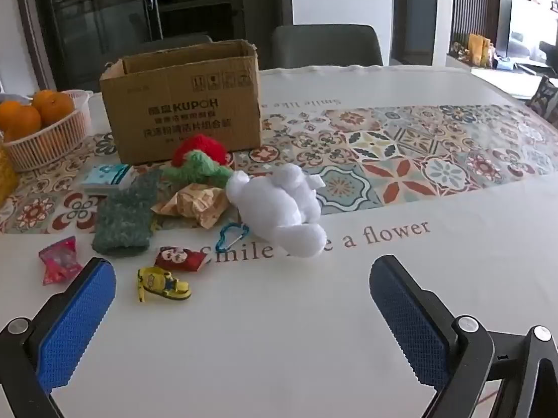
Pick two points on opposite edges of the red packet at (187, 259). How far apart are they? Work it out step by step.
True size ≈ 5.5 cm
Endpoints: (155, 257), (208, 261)
Apparent size = √((208 - 155)² + (261 - 257)²) = 53 px
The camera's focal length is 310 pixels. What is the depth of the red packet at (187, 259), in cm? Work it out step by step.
Depth = focal length · true size / apparent size = 310 · 5.5 / 53 = 32.2 cm
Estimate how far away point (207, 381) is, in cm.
21.3
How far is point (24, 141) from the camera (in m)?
0.468
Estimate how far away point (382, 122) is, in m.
0.542
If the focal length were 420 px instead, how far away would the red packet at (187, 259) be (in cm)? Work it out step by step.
Depth = focal length · true size / apparent size = 420 · 5.5 / 53 = 43.6 cm
